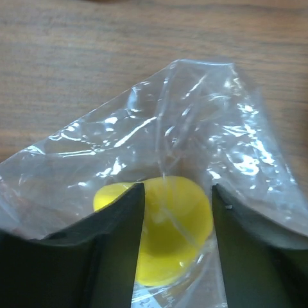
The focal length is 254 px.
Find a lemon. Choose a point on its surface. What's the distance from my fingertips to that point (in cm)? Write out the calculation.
Where the fingertips would meet: pixel (177, 188), depth ≈ 14.9 cm
Lemon: pixel (174, 238), depth ≈ 17.3 cm
Ahead = object depth − fingertip depth = 17.3 − 14.9 = 2.4 cm
Right of the fingertips ≈ -0.2 cm
Down from the fingertips ≈ 3.7 cm
Total distance = √(ahead² + right² + down²) = √(2.4² + (-0.2)² + 3.7²) = 4.4 cm
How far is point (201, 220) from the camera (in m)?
0.176
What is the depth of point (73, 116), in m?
0.192
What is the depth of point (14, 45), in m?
0.177
